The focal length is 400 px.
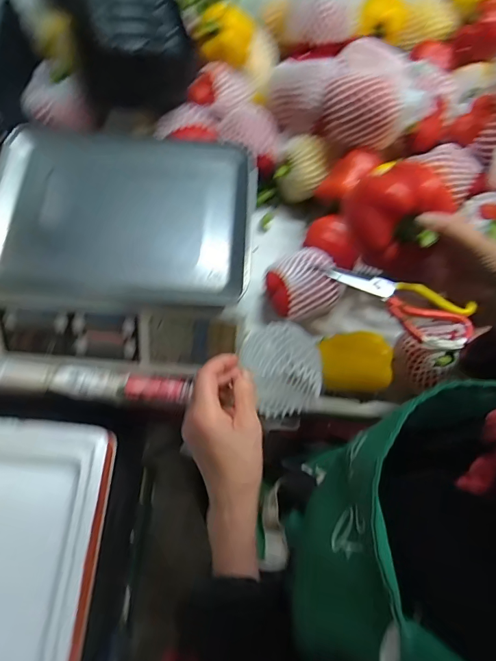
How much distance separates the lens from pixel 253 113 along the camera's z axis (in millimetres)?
599

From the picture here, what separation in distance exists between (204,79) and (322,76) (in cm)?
17.1

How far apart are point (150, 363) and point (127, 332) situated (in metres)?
0.05

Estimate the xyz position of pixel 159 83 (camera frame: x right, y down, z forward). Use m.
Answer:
(-0.126, -0.350, 0.566)

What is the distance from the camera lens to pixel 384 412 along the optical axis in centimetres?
54.2

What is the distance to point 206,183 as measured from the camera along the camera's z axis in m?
0.54

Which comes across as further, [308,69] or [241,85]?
[241,85]

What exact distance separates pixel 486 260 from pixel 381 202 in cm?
11.1

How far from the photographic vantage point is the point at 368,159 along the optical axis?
0.56 metres

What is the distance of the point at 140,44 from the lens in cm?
53.2

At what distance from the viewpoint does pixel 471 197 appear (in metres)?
0.50

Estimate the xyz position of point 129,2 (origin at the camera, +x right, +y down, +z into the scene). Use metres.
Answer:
(-0.164, -0.455, 0.554)

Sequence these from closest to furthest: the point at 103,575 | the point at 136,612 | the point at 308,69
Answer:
the point at 308,69
the point at 103,575
the point at 136,612

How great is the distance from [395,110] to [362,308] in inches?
10.63

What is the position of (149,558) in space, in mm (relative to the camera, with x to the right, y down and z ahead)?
(-289, 666, 1166)

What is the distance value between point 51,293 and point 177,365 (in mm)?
182

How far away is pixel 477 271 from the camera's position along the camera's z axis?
37.7cm

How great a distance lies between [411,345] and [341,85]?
1.165 feet

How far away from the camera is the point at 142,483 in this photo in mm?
924

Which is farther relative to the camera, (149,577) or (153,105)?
(149,577)

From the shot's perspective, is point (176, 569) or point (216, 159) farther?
point (176, 569)

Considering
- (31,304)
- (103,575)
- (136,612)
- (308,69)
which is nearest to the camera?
(31,304)

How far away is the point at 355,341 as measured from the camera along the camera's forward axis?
1.733 feet
